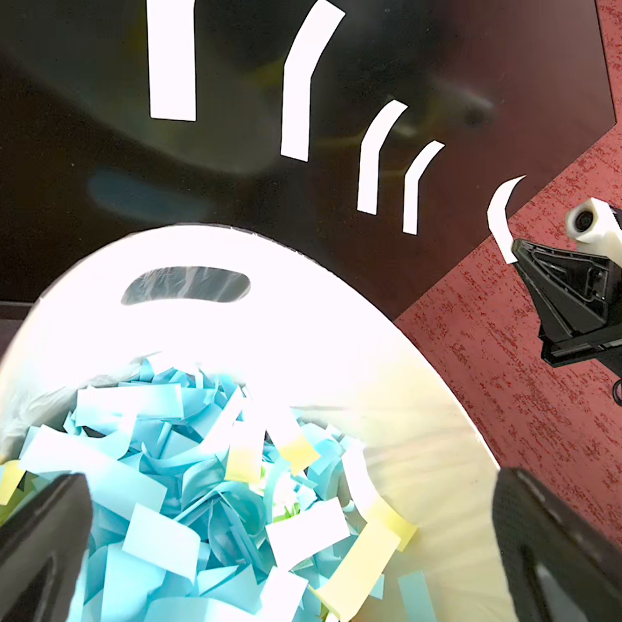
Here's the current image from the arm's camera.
Still short of the sticky note seen at (x=298, y=537) after the jaws advance 4 cm straight ahead?
=> Yes
how much to move the arm left or right and up or down so it lines up with the sticky note seen at (x=298, y=537)
A rough figure will do.
=> 0 cm right and 14 cm down, roughly.
